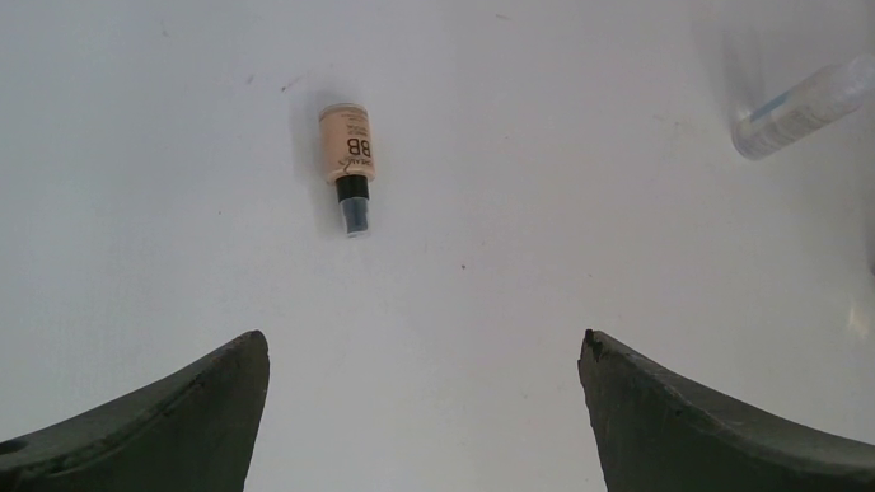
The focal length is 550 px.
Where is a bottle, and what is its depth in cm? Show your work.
Position in the image: (832, 92)
Endpoints: (798, 84), (820, 128)
Span in pixels = √((820 - 798)² + (128 - 84)²) = 49 px
Actual span ≈ 4.0 cm
Distance = focal length × actual span / span in pixels = 550 × 4.0 / 49 = 44.9 cm
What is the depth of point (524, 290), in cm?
43.1
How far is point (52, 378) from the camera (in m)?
0.356
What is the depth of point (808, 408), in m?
0.458
